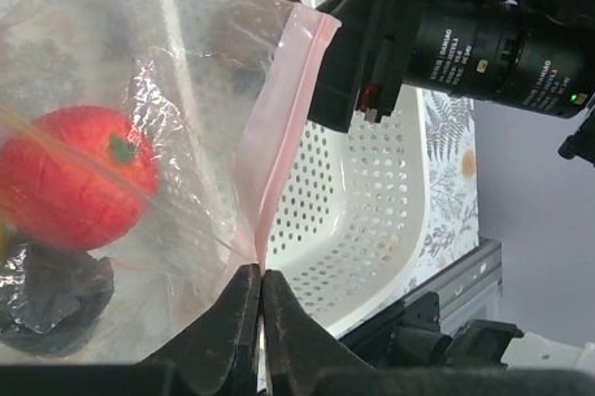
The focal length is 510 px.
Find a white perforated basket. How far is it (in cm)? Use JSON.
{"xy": [346, 240], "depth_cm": 49.5}
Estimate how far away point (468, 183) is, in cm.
70.1
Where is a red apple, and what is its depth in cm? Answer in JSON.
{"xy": [72, 207], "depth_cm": 22.1}
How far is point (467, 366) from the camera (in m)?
0.504
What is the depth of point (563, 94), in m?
0.281
